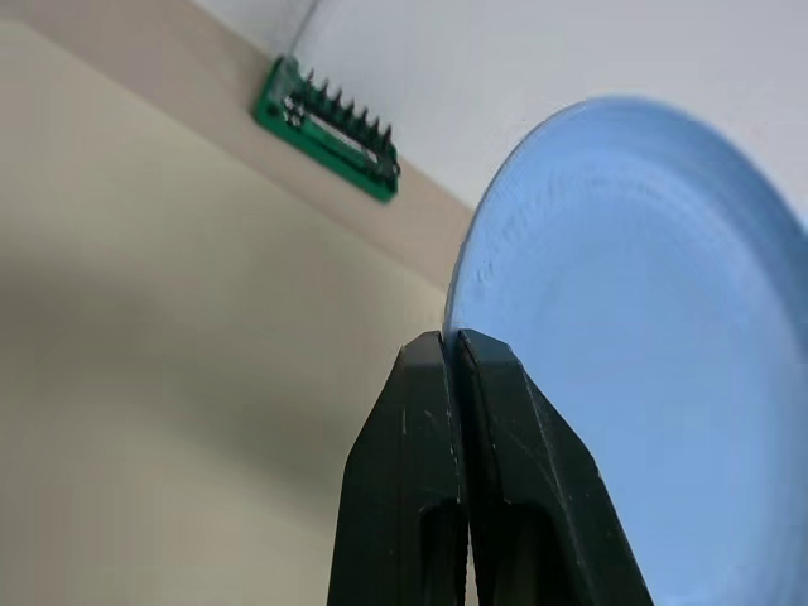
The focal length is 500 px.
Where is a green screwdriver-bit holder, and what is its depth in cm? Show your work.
Location: (331, 125)
Endpoints: (265, 82), (400, 172)
Apparent span = √((400 − 265)² + (172 − 82)²) = 162 px
True span ≈ 14.6 cm
Distance from the camera = focal length × true span ÷ apparent span = 500 × 14.6 ÷ 162 = 45.1 cm
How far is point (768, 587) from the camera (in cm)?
15.1
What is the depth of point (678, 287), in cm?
17.7
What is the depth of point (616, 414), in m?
0.143
